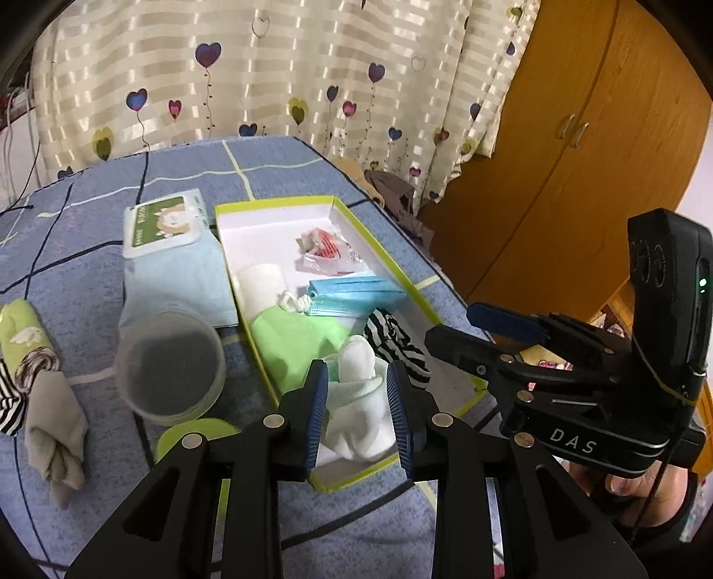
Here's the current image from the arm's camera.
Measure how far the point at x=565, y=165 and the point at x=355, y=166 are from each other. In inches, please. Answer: 25.9 inches
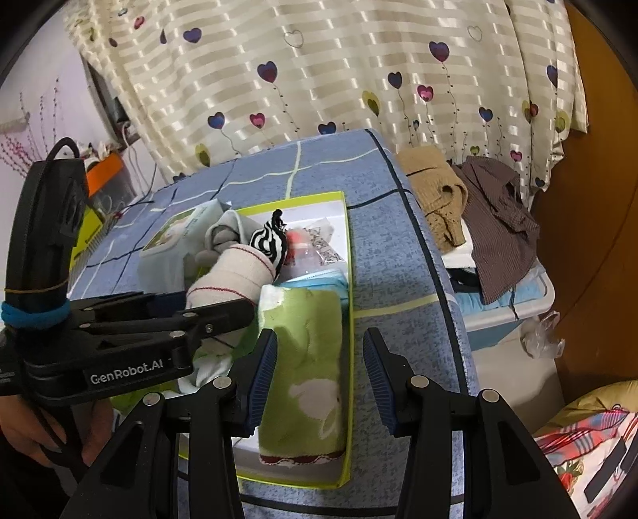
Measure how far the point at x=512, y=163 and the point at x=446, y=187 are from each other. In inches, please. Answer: 17.1 inches
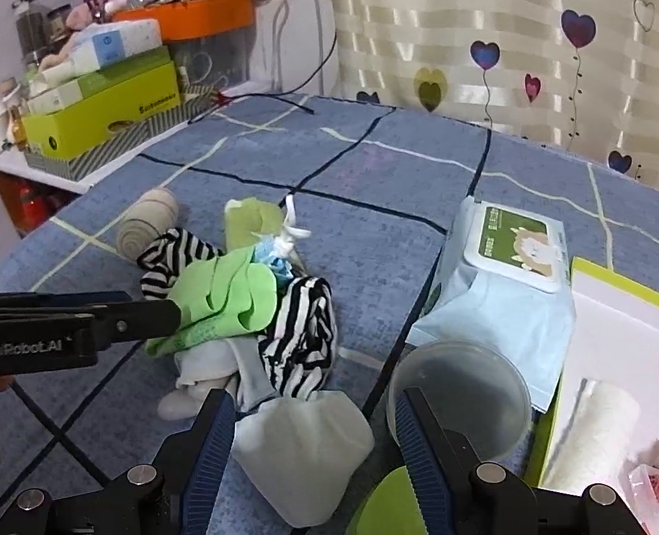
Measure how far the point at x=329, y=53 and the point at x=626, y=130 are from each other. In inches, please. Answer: 22.5 inches
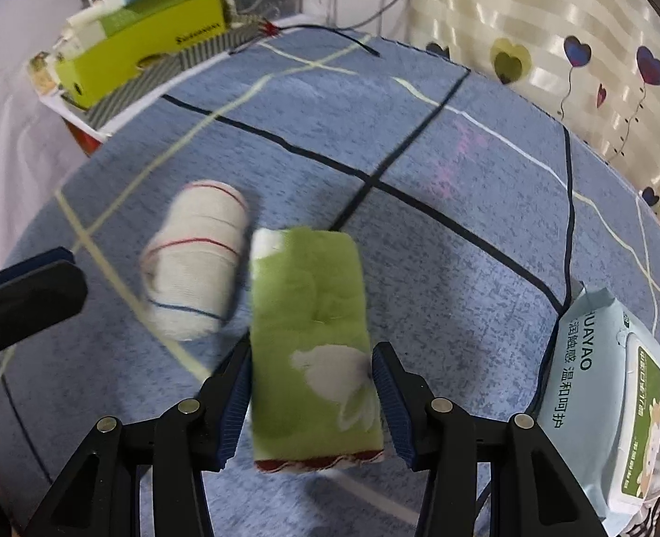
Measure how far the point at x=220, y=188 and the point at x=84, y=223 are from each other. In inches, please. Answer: 5.9 inches
